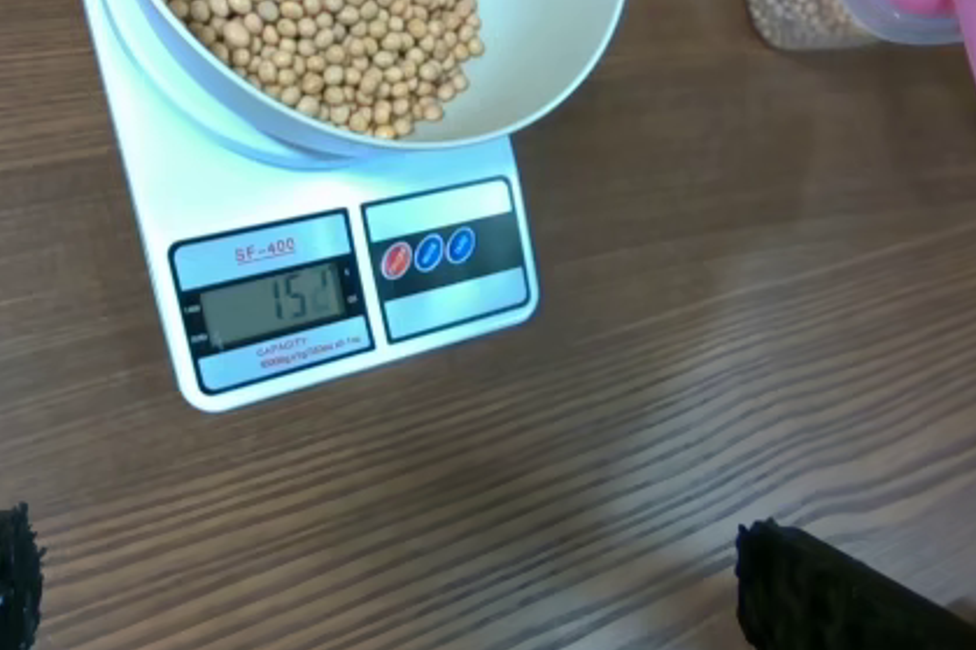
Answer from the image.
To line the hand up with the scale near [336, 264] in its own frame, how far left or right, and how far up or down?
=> 0.027 metres to the left / 0.045 metres down
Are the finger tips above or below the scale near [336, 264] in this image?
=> below
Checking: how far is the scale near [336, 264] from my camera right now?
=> ~0.286 metres
